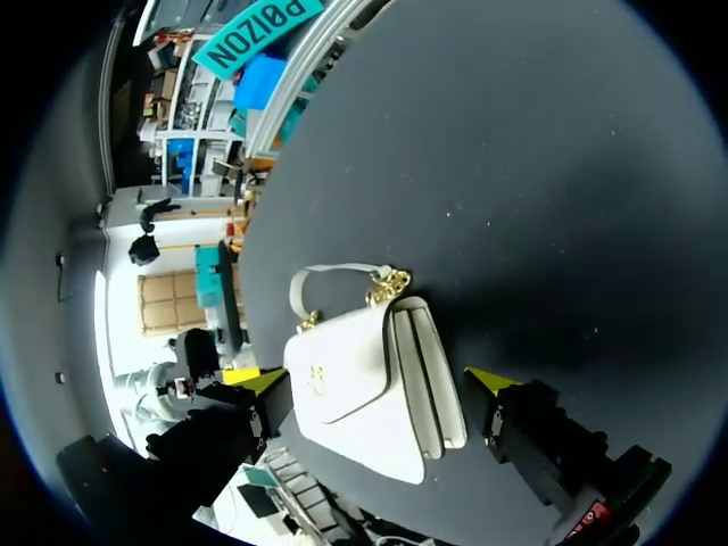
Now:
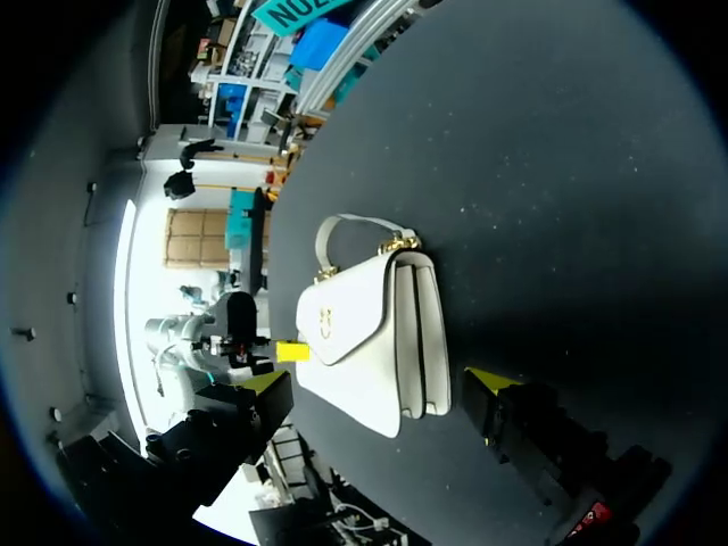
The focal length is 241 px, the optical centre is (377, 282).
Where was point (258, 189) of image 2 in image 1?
[221, 243]
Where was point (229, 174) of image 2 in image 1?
[189, 232]
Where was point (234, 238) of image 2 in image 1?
[207, 296]
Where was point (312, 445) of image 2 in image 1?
[334, 489]
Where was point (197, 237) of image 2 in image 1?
[170, 301]
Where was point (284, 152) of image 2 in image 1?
[240, 201]
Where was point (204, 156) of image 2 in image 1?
[162, 217]
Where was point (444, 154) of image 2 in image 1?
[412, 161]
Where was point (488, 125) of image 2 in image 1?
[454, 122]
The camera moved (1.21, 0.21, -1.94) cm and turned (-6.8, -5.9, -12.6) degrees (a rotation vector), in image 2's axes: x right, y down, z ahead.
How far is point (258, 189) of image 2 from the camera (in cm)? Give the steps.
Match in image 1: (221, 243)
Lens distortion: too large to triangulate
Depth by eye ≈ 131.9 cm
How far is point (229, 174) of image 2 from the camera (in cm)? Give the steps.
Match in image 1: (189, 232)
Lens distortion: too large to triangulate
Depth by eye ≈ 275.9 cm
